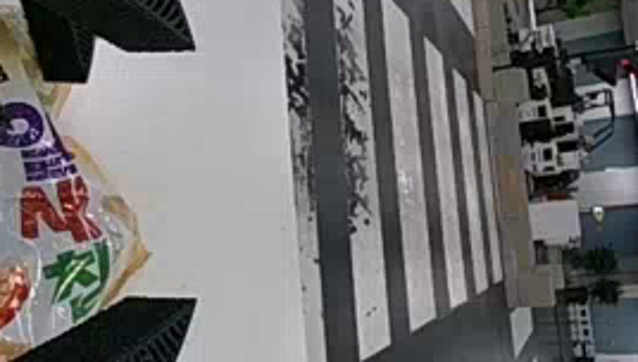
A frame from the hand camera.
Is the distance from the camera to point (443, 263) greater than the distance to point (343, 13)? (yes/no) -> Yes
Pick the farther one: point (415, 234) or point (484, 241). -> point (484, 241)
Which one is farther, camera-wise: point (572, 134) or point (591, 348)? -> Point (591, 348) sits farther back.
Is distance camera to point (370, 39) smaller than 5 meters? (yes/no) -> Yes
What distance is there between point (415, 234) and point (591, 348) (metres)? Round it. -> My estimate is 11.7 meters.
